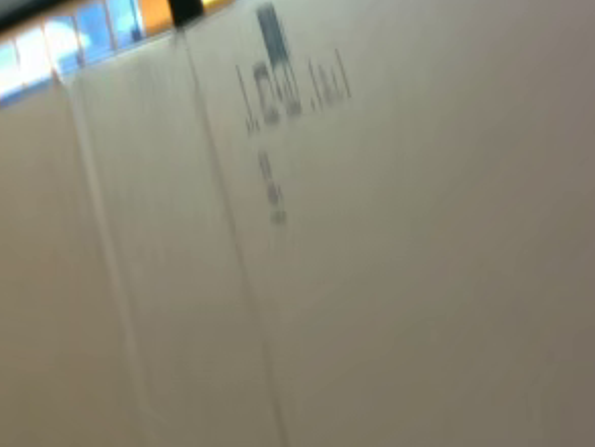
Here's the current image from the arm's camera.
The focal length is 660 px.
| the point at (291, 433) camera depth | 648 mm |
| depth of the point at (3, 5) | 1488 mm |
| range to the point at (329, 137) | 682 mm |
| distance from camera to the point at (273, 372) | 660 mm |
